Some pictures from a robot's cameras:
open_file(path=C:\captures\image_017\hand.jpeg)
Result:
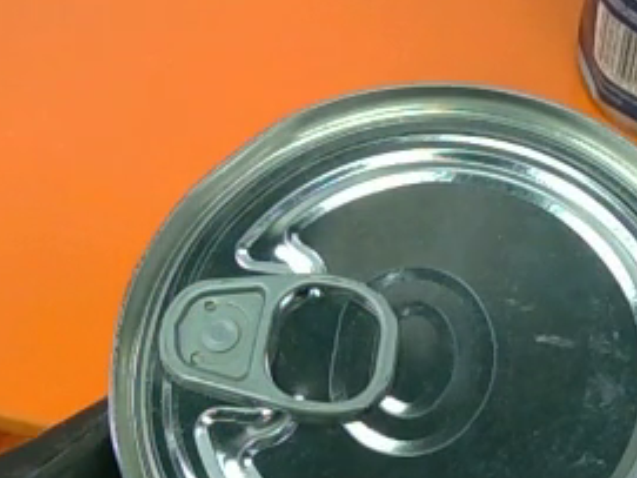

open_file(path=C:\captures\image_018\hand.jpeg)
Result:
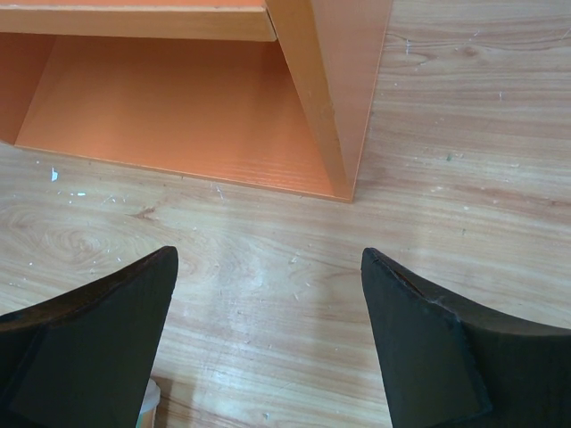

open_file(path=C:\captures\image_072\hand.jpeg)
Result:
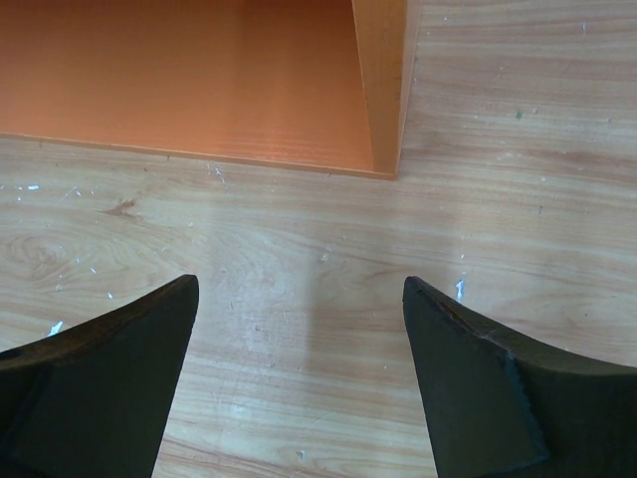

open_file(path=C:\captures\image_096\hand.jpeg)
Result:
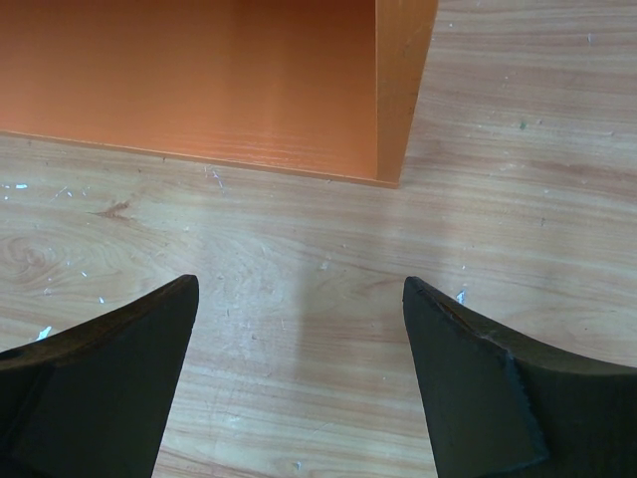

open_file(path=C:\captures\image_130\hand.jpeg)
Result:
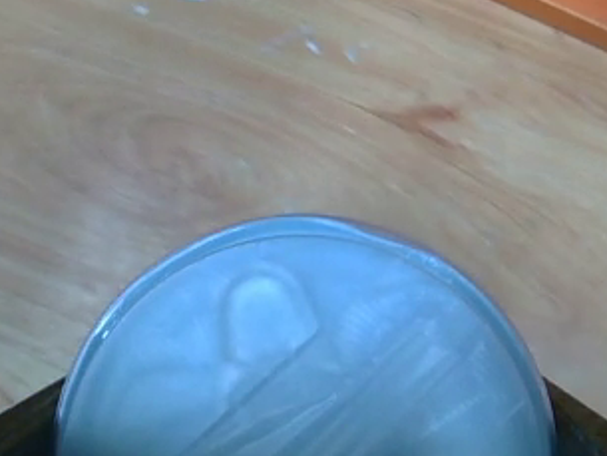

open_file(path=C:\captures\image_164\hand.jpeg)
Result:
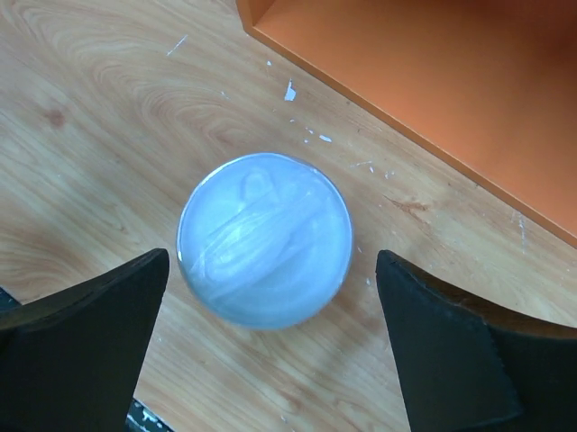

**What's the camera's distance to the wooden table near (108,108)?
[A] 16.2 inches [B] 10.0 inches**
B

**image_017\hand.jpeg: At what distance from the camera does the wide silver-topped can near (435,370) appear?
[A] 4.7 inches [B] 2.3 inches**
A

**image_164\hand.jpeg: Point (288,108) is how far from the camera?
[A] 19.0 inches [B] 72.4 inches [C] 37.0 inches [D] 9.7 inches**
D

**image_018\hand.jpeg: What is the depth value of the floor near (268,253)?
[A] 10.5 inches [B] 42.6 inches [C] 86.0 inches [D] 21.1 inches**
A

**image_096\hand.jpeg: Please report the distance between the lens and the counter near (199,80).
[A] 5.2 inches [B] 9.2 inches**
B

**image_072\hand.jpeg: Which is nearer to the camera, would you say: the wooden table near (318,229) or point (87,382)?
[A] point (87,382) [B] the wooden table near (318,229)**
A

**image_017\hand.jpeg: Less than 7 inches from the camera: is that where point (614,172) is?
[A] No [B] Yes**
B

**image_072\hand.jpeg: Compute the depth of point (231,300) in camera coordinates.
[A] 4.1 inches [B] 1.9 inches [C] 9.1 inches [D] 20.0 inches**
C

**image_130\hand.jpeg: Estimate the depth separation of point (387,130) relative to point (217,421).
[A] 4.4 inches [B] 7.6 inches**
A

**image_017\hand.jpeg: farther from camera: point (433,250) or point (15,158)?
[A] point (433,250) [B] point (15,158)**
B

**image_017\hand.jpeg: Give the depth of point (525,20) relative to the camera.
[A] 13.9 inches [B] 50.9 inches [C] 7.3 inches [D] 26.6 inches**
A

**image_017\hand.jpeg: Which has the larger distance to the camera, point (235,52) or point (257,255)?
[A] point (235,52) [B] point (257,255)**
A

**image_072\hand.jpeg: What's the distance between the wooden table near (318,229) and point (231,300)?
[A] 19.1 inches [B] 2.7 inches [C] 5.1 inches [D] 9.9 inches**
B

